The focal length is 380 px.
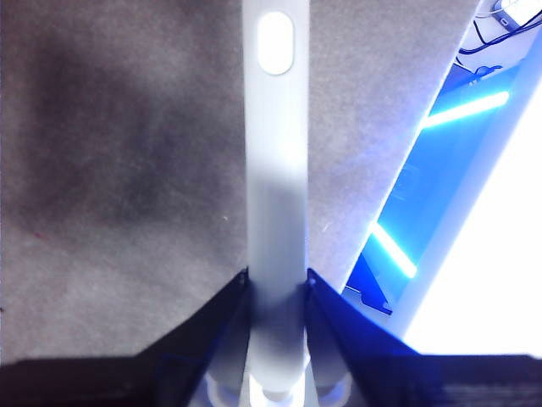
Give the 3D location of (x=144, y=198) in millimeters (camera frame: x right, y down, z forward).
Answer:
(-63, -2, 183)

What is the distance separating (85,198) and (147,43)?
7.7cm

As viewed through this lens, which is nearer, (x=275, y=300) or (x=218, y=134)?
(x=275, y=300)

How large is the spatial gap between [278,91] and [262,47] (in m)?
0.012

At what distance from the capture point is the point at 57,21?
0.557ft

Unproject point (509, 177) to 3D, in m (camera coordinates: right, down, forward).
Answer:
(0.114, -0.013, 0.190)

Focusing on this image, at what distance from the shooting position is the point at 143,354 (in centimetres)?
8.0

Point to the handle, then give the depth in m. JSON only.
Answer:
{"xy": [275, 170], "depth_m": 0.106}

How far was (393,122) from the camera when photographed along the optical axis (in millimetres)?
183

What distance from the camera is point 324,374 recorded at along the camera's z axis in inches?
3.91

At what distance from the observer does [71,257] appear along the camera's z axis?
0.609 ft

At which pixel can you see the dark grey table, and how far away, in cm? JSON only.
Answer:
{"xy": [128, 170], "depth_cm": 18.1}

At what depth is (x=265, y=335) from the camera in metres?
0.115

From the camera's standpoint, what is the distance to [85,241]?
0.185 meters

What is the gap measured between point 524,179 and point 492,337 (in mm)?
84

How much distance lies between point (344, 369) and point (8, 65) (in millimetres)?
189

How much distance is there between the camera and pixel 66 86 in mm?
174

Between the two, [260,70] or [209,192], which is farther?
[209,192]

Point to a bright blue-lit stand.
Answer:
(440, 170)

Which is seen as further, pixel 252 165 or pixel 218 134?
pixel 218 134
